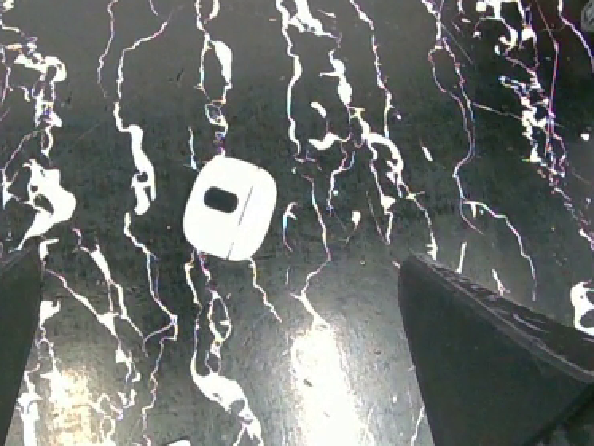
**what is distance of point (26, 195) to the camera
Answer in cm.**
About 33.2 centimeters

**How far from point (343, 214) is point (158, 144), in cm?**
About 11.4 centimeters

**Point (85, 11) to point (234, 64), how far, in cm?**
About 9.6 centimeters

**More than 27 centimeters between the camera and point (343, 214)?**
Yep

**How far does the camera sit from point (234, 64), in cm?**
About 36.7 centimeters

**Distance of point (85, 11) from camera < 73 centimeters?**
Yep

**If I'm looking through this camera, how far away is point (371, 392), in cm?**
About 34.9 centimeters

